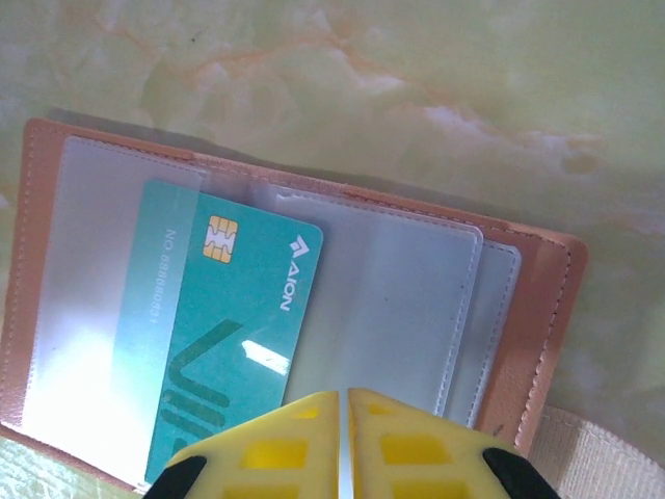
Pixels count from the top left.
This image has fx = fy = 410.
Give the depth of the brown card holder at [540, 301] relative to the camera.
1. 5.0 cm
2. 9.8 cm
2.
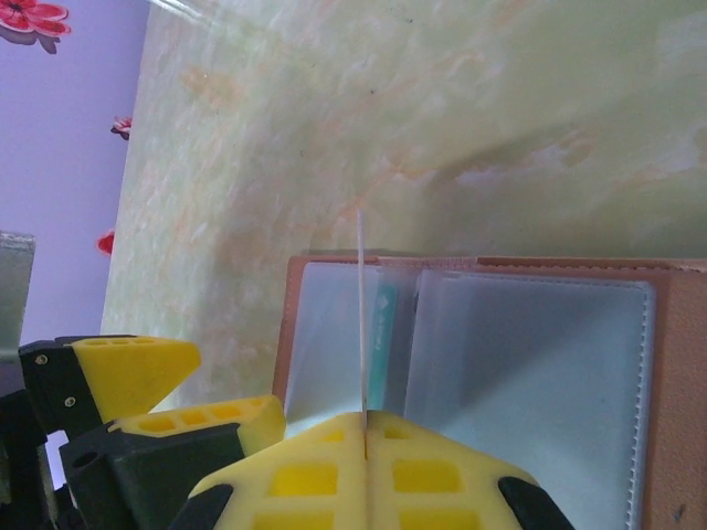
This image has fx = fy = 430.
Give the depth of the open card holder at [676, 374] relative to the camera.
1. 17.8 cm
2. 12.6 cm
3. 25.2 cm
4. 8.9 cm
4.
